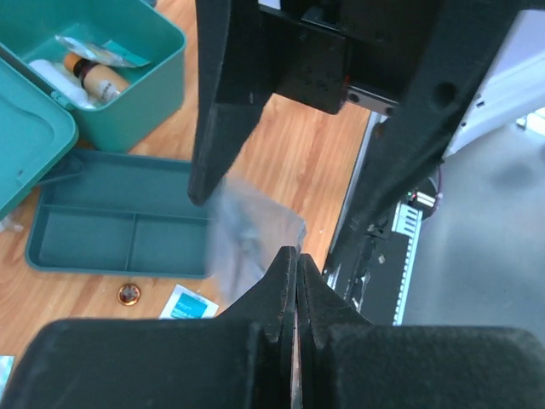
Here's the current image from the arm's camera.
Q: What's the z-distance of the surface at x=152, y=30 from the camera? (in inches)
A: 19.1 inches.
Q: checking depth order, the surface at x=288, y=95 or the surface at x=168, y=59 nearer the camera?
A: The surface at x=288, y=95.
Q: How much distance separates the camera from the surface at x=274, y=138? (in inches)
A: 22.6 inches.
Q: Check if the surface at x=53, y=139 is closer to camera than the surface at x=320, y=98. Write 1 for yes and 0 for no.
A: 0
